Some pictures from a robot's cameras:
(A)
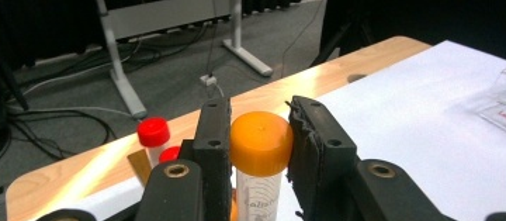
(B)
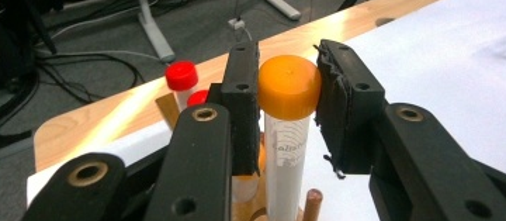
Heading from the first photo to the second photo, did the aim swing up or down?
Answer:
down
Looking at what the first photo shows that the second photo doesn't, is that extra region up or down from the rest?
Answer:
up
